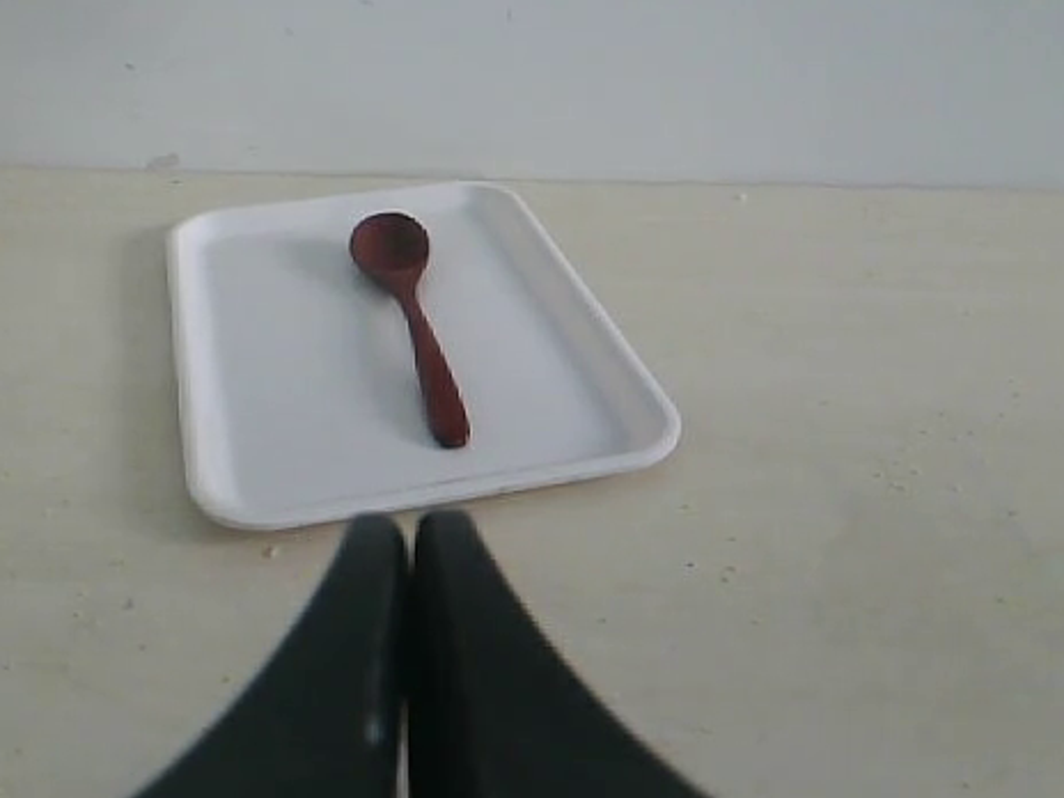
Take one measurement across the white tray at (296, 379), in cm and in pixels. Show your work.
True size ≈ 19.5 cm
Edge pixels: (180, 379), (607, 318)
Size in the image = sqrt((607 - 180)^2 + (379 - 318)^2) = 431 px
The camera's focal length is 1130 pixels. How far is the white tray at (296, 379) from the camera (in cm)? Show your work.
Depth = focal length * true size / size in the image = 1130 * 19.5 / 431 = 51.1 cm
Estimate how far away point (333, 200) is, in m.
0.63
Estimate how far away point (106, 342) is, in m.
0.53
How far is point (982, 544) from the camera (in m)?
0.41
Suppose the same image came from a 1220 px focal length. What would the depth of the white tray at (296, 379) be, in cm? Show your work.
Depth = focal length * true size / size in the image = 1220 * 19.5 / 431 = 55.2 cm
